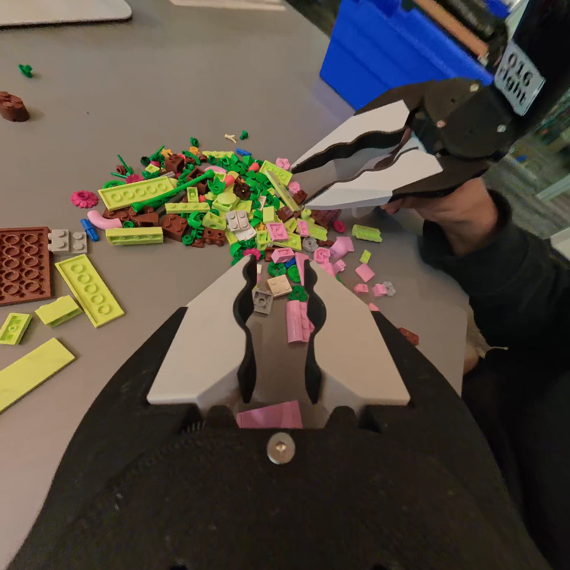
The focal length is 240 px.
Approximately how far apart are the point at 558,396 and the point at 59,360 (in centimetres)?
40.6

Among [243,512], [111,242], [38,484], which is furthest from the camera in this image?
[111,242]

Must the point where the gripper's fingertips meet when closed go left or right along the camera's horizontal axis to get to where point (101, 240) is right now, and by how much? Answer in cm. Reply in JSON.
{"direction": "left", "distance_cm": 12.5}

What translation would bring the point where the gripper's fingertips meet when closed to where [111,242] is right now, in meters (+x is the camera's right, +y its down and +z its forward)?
(-0.113, -0.013, 0.003)

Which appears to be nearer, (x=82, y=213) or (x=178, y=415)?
(x=178, y=415)

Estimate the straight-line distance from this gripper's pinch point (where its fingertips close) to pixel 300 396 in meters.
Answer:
0.094

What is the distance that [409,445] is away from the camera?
5.4 cm

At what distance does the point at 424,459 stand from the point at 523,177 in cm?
448.9

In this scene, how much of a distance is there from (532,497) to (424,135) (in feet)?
1.024

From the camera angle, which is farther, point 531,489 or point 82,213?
point 531,489

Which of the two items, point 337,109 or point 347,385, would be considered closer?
point 347,385

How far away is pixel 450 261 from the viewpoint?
26.6 cm

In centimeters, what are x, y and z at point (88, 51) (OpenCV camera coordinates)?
(-19.2, -22.7, 23.3)

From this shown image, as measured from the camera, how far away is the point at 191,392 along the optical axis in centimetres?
6.5

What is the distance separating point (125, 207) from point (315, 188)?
7.45 inches

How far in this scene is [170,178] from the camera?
7.49 inches

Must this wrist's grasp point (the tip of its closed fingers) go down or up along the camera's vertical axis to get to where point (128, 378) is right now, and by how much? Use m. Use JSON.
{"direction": "down", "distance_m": 0.041}

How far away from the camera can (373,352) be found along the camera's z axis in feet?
0.251

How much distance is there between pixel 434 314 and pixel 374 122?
7.65 inches

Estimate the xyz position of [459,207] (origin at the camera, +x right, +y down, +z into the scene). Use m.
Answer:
(0.164, -0.073, 0.225)

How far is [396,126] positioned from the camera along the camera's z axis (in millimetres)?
185

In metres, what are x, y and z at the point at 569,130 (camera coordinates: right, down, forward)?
(4.181, -2.266, 3.514)

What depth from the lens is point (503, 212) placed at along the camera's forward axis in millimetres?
240

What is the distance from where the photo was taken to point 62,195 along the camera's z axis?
0.543 feet

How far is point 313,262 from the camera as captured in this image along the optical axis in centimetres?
12.6

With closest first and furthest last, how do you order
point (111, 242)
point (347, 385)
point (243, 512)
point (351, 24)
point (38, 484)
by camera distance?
1. point (243, 512)
2. point (347, 385)
3. point (38, 484)
4. point (111, 242)
5. point (351, 24)

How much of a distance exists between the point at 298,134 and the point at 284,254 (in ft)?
0.663
